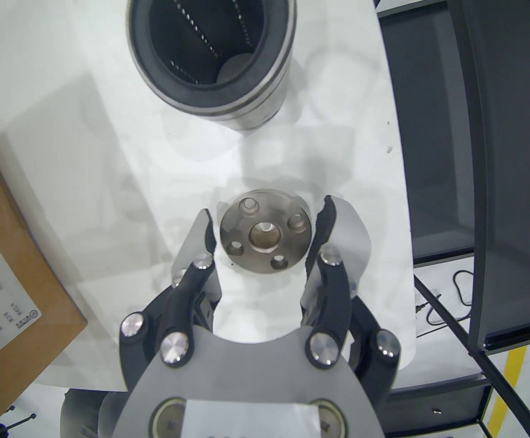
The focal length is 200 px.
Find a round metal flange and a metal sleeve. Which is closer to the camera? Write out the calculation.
Round metal flange: pixel (265, 238), depth ≈ 11.8 cm
Metal sleeve: pixel (273, 83), depth ≈ 5.9 cm
Comparison: 5.9 < 11.8
Closer to the camera: metal sleeve
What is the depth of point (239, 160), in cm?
13.1
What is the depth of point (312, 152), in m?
0.124
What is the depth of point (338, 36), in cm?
10.2
